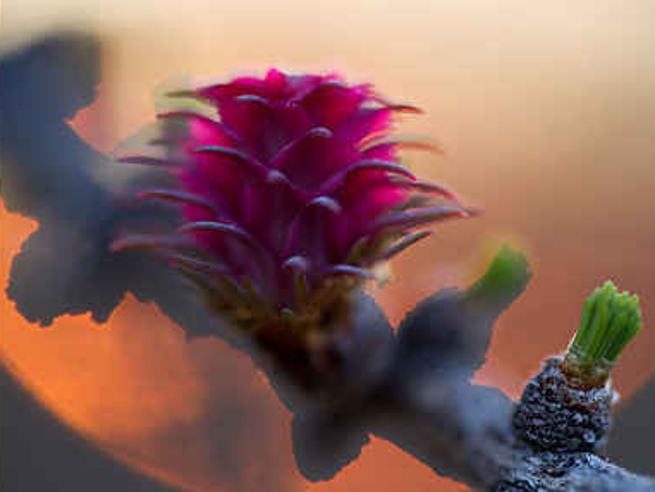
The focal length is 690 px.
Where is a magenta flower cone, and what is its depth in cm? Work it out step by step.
Position in the image: (291, 193)
Edge pixels: (116, 245), (446, 190)
Span in the image = sqrt((446 - 116)^2 + (245 - 190)^2) = 335 px
Actual span: about 1.3 cm
Distance = focal length * actual span / span in the image = 690 * 1.3 / 335 = 2.7 cm
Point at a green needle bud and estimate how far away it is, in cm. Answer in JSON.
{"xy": [602, 334], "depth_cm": 2.6}
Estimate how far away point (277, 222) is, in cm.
2.6
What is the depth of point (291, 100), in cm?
2.5
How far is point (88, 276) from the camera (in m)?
0.03
